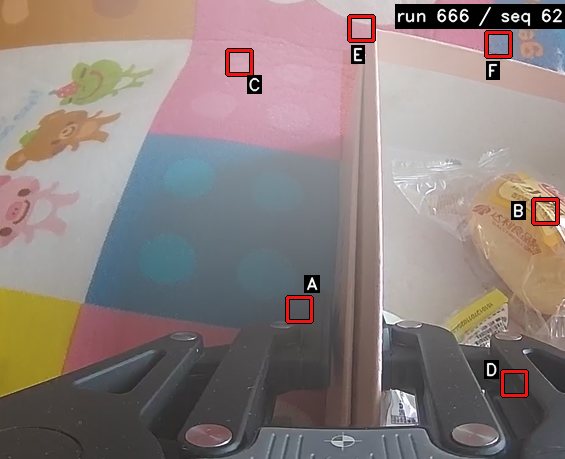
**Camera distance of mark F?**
26.1 centimetres

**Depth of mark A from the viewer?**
17.1 centimetres

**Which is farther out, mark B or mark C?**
mark C

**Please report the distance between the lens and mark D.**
7.2 centimetres

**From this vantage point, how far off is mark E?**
26.7 centimetres

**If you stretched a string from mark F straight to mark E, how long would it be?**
9.6 centimetres

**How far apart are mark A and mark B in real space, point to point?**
10.5 centimetres

